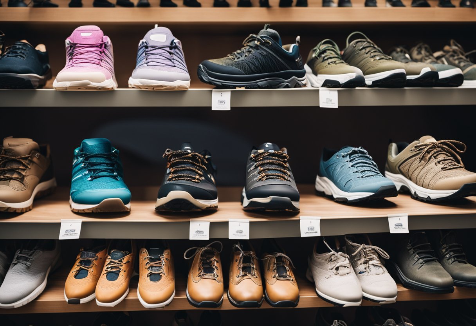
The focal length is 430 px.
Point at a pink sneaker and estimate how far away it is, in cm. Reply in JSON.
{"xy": [87, 61], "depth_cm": 91.3}
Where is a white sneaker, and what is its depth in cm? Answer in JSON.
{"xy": [371, 270], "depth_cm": 91.7}
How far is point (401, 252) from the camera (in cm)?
98.7
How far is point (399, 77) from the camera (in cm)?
91.7
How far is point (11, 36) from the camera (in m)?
1.140
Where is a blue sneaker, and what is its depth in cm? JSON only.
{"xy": [352, 176], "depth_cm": 95.7}
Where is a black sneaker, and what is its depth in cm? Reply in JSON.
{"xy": [257, 64], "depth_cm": 93.4}
